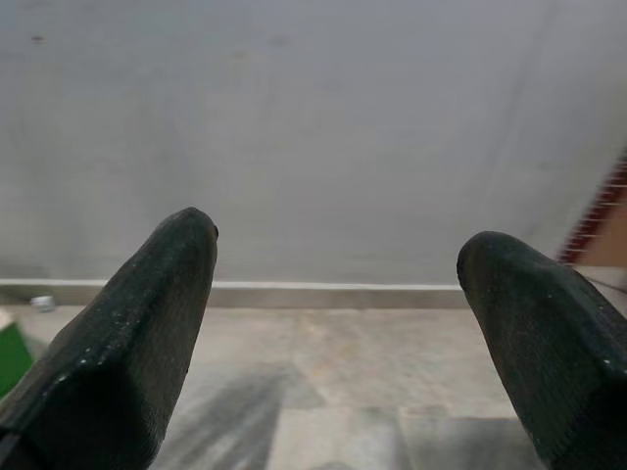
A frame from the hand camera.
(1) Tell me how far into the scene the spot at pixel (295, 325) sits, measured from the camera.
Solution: ~1072 mm.
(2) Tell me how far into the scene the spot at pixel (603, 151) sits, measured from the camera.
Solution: ~873 mm.
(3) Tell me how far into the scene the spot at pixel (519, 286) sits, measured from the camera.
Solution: ~76 mm.
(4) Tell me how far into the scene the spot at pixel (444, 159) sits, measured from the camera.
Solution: ~861 mm.
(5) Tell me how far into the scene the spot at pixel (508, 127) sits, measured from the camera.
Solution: ~831 mm.
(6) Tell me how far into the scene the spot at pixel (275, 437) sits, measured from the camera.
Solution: ~849 mm.
